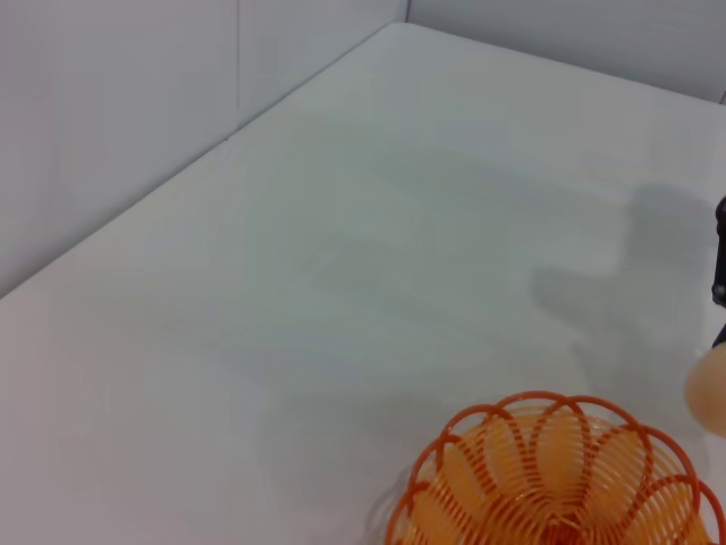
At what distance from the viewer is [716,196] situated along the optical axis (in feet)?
2.024

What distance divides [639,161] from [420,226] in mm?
259

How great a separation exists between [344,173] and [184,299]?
19.9 centimetres

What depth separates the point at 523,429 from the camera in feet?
1.083

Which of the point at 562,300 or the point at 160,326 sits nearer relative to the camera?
the point at 160,326

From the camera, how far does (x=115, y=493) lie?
0.327 m

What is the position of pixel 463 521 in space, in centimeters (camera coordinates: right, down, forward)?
(4.8, 11.0, 31.1)

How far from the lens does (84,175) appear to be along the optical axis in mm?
451

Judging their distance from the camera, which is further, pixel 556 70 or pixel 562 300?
pixel 556 70

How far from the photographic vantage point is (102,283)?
17.20 inches

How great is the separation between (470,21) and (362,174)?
0.390 meters

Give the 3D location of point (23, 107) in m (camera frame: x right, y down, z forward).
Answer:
(-0.183, -0.093, 0.384)

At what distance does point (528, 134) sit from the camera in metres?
0.671

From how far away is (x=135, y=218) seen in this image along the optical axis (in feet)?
1.613

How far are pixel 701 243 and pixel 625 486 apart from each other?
302mm

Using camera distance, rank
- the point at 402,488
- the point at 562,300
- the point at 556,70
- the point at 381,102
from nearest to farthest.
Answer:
1. the point at 402,488
2. the point at 562,300
3. the point at 381,102
4. the point at 556,70

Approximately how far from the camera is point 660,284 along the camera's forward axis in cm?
50.7
